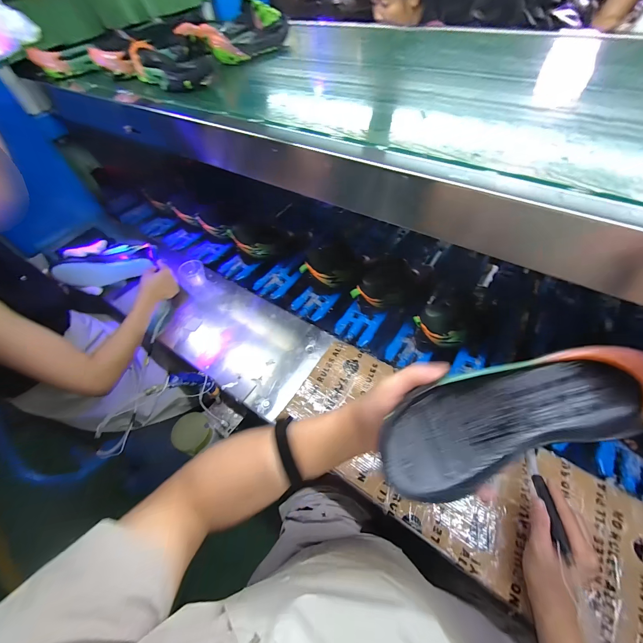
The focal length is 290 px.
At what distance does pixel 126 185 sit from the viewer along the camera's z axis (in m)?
1.071

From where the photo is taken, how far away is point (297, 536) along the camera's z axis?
1.780ft

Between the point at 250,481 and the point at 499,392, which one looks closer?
the point at 499,392

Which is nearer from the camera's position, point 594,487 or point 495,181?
point 495,181

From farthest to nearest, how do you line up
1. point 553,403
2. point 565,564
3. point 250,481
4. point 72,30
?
point 72,30
point 565,564
point 250,481
point 553,403

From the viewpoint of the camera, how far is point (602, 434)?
0.254m

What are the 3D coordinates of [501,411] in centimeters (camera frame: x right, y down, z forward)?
(17.6, 8.8, 28.5)

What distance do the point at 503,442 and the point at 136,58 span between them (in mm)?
1003

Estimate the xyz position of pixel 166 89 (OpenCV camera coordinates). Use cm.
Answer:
(-33.5, -49.9, 62.5)

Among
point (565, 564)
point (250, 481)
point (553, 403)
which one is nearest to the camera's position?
point (553, 403)

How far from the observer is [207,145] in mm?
806

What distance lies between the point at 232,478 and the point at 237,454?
2.7 cm

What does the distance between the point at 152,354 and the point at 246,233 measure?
1.377ft

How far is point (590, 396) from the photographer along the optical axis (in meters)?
0.269

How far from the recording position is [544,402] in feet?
0.911

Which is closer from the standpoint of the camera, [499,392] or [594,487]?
[499,392]

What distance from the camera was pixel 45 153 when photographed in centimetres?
93.6

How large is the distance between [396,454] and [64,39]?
1.455 m

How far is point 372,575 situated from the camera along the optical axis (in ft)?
1.046

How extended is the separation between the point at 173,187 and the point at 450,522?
42.78 inches

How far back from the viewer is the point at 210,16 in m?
1.143

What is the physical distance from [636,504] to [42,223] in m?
1.557

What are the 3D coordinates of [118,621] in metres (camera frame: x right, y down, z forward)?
(-0.134, 0.198, 0.192)
